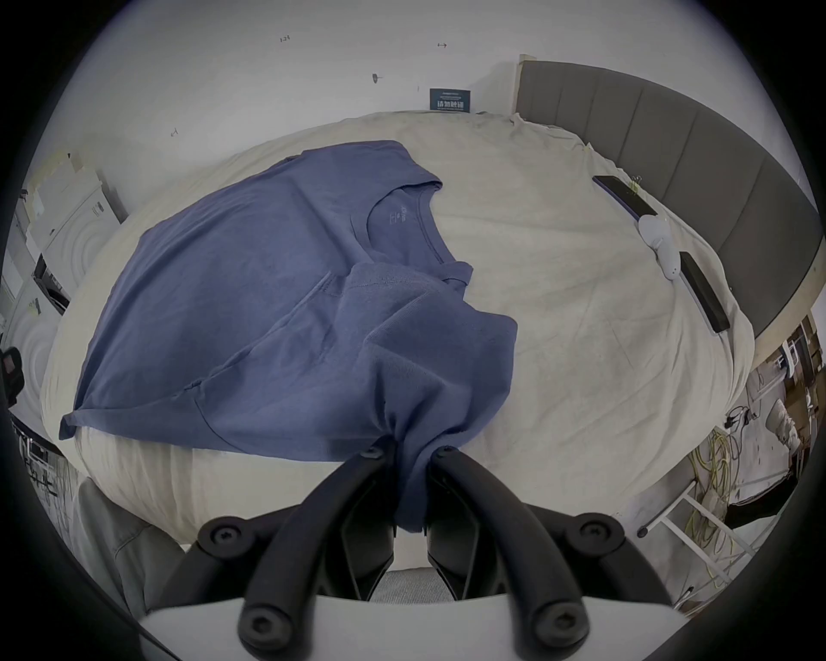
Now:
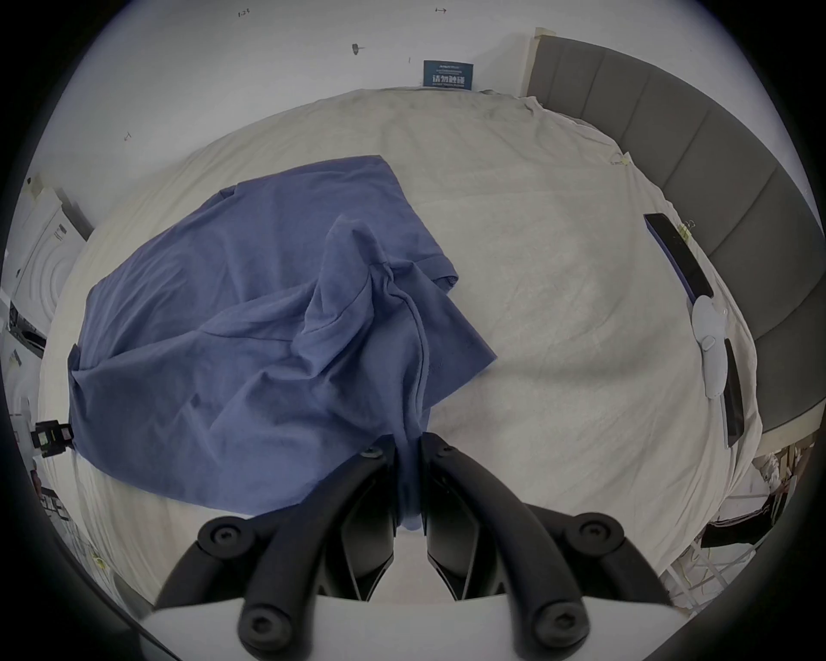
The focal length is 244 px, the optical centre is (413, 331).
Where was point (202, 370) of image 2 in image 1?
[273, 227]
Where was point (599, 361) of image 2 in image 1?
[539, 224]
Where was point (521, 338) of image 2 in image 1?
[480, 208]
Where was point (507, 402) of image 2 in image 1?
[471, 229]
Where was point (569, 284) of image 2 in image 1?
[516, 193]
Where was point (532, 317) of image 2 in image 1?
[488, 202]
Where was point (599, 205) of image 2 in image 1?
[551, 167]
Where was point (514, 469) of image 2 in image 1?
[480, 258]
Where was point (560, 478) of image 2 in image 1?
[519, 270]
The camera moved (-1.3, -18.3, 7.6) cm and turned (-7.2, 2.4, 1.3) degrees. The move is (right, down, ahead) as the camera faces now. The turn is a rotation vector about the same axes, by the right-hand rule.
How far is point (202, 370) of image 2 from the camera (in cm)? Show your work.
Match in image 1: (273, 227)
Lens distortion: too large to triangulate
Depth ≈ 14.7 cm
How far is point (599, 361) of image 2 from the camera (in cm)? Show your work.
Match in image 1: (539, 224)
Lens distortion: too large to triangulate
Depth ≈ 15.7 cm
